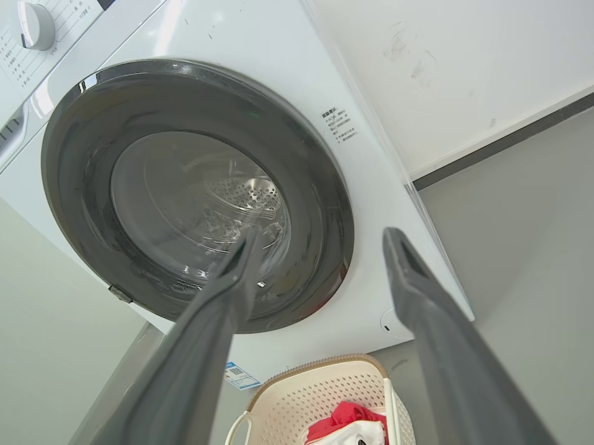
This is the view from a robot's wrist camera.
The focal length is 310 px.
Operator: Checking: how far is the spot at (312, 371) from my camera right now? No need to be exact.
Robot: 59 cm
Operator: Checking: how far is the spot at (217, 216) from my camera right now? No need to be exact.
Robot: 57 cm
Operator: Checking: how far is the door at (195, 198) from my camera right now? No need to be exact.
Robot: 55 cm
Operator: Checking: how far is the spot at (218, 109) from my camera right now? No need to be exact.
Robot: 38 cm
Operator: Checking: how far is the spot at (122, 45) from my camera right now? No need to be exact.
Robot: 39 cm
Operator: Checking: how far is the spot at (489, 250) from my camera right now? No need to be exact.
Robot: 71 cm
